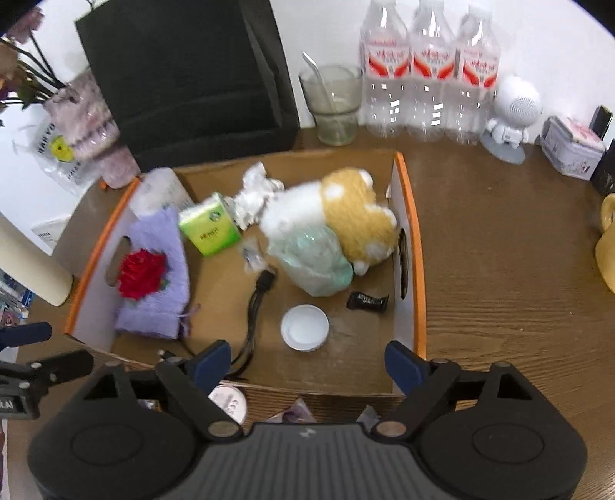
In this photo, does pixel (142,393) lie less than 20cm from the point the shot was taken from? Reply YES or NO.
YES

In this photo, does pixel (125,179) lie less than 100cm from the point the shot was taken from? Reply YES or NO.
YES

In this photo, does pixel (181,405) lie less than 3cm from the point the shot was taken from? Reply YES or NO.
NO

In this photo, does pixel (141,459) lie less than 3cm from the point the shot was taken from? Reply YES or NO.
NO

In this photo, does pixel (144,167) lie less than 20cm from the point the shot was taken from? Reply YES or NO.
NO

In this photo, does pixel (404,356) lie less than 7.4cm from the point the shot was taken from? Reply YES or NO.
NO

